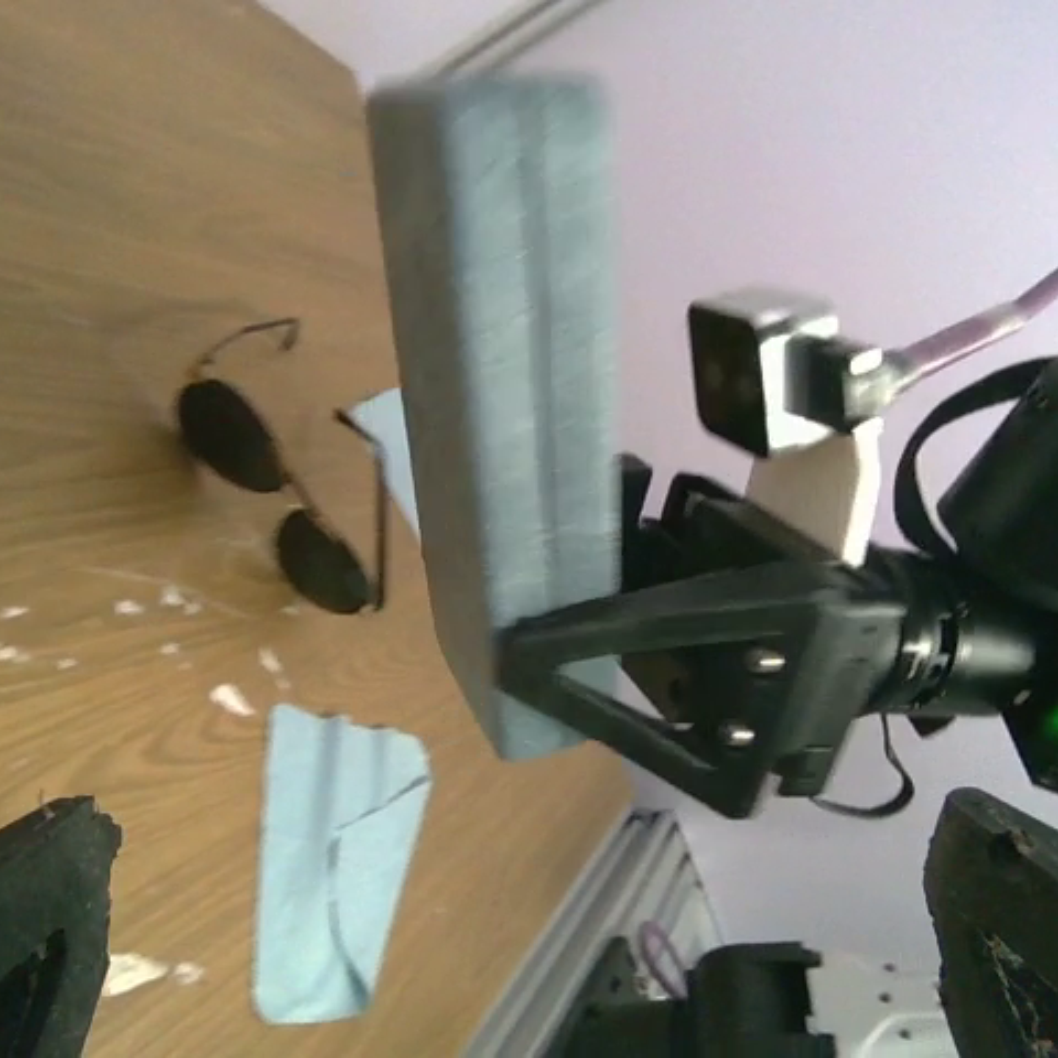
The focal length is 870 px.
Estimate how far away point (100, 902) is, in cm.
9.3
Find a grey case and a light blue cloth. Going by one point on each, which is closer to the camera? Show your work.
Grey case: at (494, 175), depth ≈ 15.4 cm
Light blue cloth: at (347, 783), depth ≈ 43.1 cm
Comparison: 15.4 < 43.1
Answer: grey case
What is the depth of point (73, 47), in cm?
44.6
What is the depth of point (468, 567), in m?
0.205
